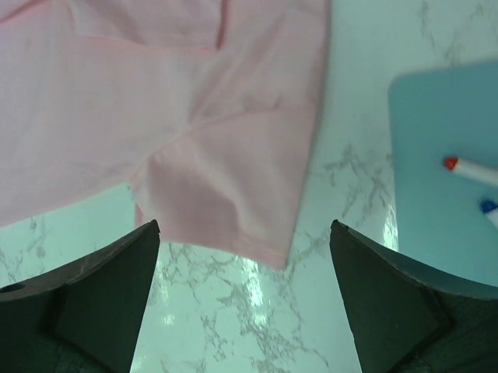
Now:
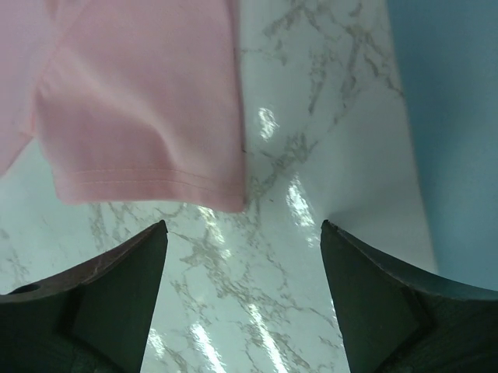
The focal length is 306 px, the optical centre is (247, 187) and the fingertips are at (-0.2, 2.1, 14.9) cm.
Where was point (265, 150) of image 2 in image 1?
[308, 232]
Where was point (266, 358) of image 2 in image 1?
out of view
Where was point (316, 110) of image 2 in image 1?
[346, 216]
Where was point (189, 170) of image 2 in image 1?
[250, 233]
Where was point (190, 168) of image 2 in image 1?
[251, 232]
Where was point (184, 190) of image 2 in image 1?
[241, 246]
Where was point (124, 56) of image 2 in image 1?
[230, 154]
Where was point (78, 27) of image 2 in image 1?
[205, 129]
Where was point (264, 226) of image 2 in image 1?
[294, 283]
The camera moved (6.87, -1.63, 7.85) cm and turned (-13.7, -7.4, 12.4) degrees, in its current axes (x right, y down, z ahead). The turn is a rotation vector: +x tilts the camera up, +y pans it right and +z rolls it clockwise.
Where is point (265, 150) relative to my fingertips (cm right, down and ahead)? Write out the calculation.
In image 1: (308, 232)
Lens distortion: small
With the camera's turn undone = (308, 232) rotated by (13.7, 7.4, -12.4) degrees = (351, 140)
Shift in x = 351 - 265 = 86 px
Pixels from centre = 351 - 247 = 104 px
Depth = (focal length * move right - pixels from centre * move ahead) / shift = (306 * 6.87 - 104 * 7.85) / 86 = (2102.22 - 816.4) / 86 = 1285.82 / 86 = 15.0 cm
Right of the camera = (x - centre x) * depth / focal length = (265 - 247) * 15.0 / 306 = 0.9 cm
Down from the camera = (y - centre y) * depth / focal length = (150 - 187) * 15.0 / 306 = -1.8 cm
From the fingertips = (right, down, depth) - fingertips = (0.9, -1.8, 15.0) - (-0.2, 2.1, 14.9) = (1.1, -3.9, 0.1) cm
Is that point where the fingertips would close? no
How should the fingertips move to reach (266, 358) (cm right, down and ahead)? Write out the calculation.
In image 1: out of view, so can't triangulate
Depth by eye: about 20.5 cm
Right of the camera = (x - centre x) * depth / focal length = (266 - 247) * 20.5 / 306 = 1.3 cm
Down from the camera = (y - centre y) * depth / focal length = (358 - 187) * 20.5 / 306 = 11.5 cm
From the fingertips = (right, down, depth) - fingertips = (1.3, 11.5, 20.5) - (-0.2, 2.1, 14.9) = (1.5, 9.4, 5.6) cm
Is that point where the fingertips would close? no
